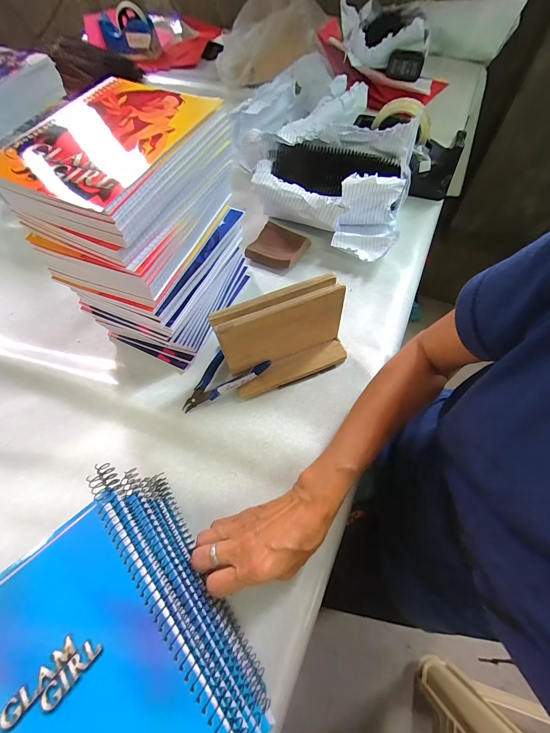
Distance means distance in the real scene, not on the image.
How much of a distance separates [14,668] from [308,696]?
1.07 meters

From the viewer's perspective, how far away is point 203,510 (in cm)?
34.1

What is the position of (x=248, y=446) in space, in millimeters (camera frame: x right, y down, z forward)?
(-33, 98, 367)

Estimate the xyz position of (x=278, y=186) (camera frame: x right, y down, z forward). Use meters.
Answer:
(0.006, -0.293, 0.487)

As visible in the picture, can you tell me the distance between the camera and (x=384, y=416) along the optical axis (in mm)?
322

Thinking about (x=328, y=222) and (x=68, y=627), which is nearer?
(x=68, y=627)

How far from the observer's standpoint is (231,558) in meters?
0.26

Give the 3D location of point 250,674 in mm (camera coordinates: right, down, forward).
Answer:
(-20, 255, 248)

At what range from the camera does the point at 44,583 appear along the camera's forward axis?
219 mm

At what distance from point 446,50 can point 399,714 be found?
1.92 m

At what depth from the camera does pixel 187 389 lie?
1.365 ft

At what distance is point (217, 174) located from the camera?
1.156 ft

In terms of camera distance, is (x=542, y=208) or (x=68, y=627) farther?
(x=542, y=208)

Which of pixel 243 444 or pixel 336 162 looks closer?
pixel 243 444

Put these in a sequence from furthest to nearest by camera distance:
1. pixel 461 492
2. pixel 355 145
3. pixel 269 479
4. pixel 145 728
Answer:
pixel 355 145 > pixel 269 479 > pixel 461 492 > pixel 145 728

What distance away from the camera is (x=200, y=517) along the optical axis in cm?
33.7

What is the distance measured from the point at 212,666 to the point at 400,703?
1086mm

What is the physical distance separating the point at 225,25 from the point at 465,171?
3.501ft

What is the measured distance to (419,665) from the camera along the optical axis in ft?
2.94

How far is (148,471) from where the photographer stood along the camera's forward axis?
1.200 ft

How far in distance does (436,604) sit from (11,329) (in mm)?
726

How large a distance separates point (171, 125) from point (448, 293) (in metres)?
1.50

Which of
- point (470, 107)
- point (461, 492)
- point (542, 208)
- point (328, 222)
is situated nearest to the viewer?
point (461, 492)
